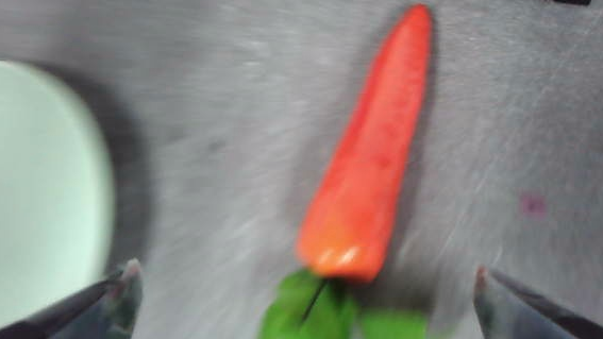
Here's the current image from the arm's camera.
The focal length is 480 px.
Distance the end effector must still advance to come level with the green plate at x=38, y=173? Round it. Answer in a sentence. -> That'd be 14cm.
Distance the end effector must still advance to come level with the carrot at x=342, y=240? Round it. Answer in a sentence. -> That'd be 6cm.
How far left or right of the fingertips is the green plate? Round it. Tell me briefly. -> Probably 15cm to the left.
